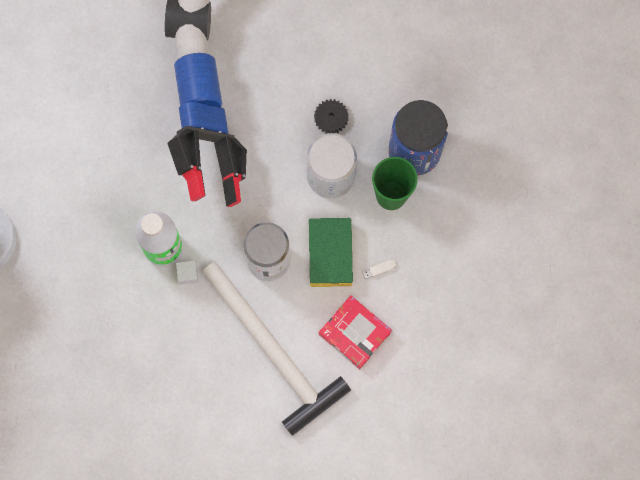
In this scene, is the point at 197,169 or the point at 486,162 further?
the point at 486,162

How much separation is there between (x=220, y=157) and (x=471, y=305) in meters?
0.437

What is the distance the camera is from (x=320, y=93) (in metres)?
2.382

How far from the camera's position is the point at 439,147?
223.4cm

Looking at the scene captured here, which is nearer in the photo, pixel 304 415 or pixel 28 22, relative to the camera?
pixel 304 415

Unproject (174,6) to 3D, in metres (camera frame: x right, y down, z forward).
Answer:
(-0.218, -0.350, 2.307)

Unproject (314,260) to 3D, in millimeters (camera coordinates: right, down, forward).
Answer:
(-8, 31, 2292)

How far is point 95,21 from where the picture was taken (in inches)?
94.67

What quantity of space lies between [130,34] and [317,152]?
0.381 meters

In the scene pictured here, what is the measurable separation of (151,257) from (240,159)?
0.647 feet

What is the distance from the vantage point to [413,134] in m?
2.218

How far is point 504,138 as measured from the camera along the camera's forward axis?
7.771ft

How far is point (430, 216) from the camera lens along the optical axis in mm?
2343

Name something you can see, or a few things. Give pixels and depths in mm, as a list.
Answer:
- cup [394,182]: 2350 mm
- hammer [278,356]: 2273 mm

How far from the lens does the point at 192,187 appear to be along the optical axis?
2.221m

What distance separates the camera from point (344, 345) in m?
2.274

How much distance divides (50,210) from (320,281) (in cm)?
42.8
